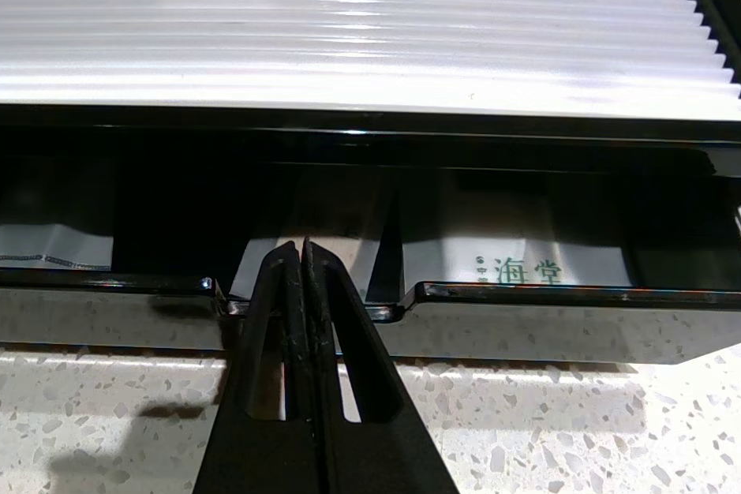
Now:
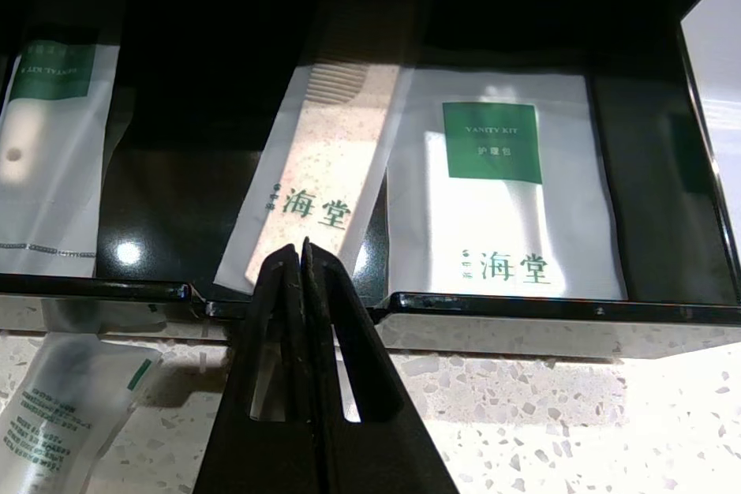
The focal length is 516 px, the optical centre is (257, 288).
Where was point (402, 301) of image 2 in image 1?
on the gripper
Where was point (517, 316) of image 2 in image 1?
on the gripper
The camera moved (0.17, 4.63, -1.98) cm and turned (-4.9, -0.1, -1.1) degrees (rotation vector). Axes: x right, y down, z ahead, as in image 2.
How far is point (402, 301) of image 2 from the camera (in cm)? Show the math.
Match in image 1: it moves with the camera, so can't triangulate
Depth by eye ≈ 12.0 cm
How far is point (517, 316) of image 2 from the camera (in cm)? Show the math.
Match in image 1: it moves with the camera, so can't triangulate
Depth by eye ≈ 11.9 cm
